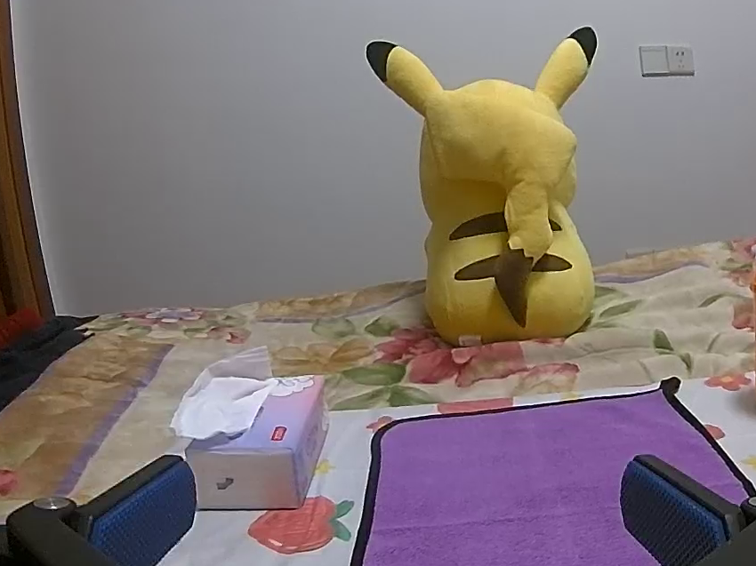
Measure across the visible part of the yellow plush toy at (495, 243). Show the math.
Physical size ≈ 35.2 cm
Endpoints: (484, 80), (502, 340)
Apparent size = √((502 - 484)² + (340 - 80)²) = 261 px
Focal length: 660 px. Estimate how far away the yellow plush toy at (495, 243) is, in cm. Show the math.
Depth = focal length · physical size / apparent size = 660 · 35.2 / 261 = 89.0 cm
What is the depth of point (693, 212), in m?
1.88
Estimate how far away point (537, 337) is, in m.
0.87
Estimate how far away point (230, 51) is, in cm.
174.4
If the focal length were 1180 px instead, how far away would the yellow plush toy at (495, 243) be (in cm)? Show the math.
Depth = focal length · physical size / apparent size = 1180 · 35.2 / 261 = 159.1 cm
